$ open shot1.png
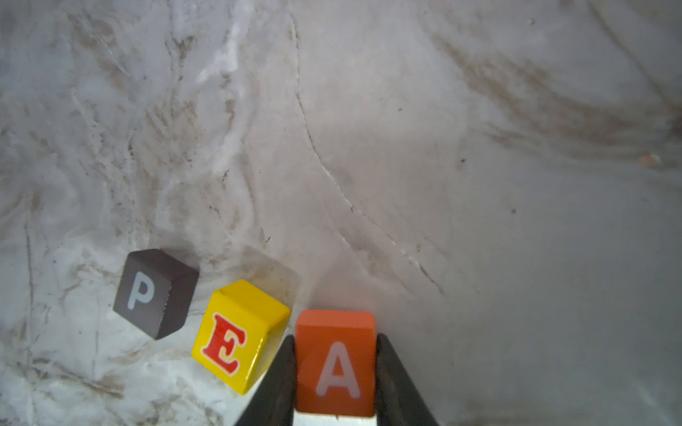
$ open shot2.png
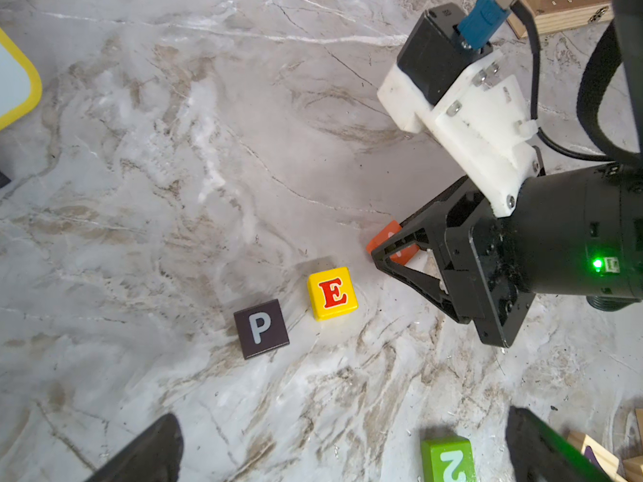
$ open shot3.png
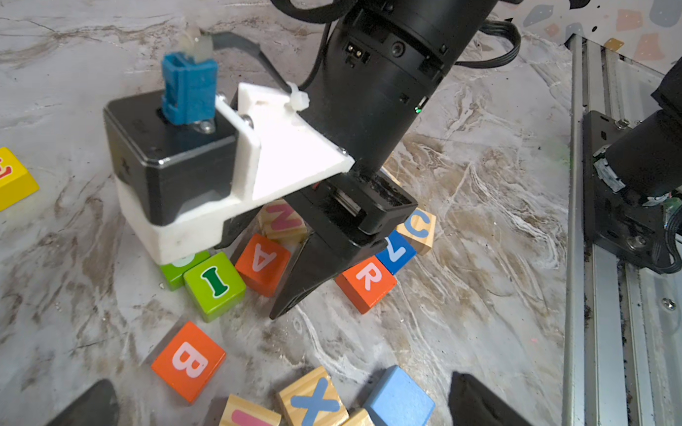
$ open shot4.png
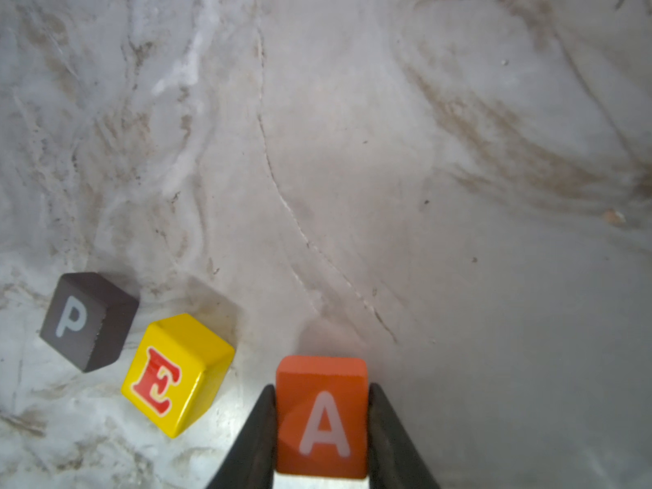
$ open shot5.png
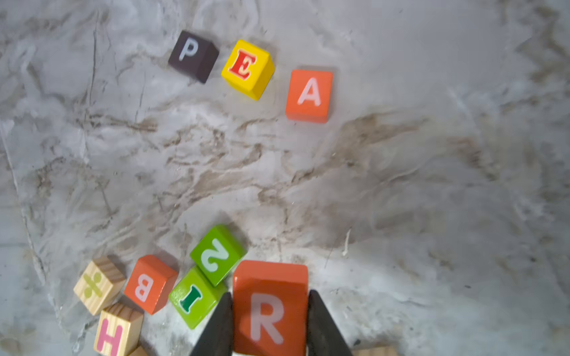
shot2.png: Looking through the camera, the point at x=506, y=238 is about 15.2 centimeters away.
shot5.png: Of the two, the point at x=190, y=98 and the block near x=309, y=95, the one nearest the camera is the block near x=309, y=95.
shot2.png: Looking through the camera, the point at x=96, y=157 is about 25.3 centimeters away.
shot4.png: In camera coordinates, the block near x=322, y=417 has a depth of 8.5 centimeters.
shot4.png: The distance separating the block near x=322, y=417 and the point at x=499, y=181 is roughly 9.3 centimeters.
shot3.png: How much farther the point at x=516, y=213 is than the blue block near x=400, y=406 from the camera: 14.0 centimeters.
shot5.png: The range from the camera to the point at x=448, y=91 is 15.8 centimeters.
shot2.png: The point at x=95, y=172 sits 25.0 centimeters from the camera.
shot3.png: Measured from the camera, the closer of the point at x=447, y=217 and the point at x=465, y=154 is the point at x=447, y=217.
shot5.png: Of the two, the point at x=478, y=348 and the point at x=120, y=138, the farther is the point at x=120, y=138.
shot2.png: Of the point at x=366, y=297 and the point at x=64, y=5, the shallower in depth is the point at x=366, y=297.
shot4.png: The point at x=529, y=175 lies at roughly 9.2 centimeters from the camera.
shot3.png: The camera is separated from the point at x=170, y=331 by 19.0 centimeters.
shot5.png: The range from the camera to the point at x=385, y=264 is 15.6 centimeters.
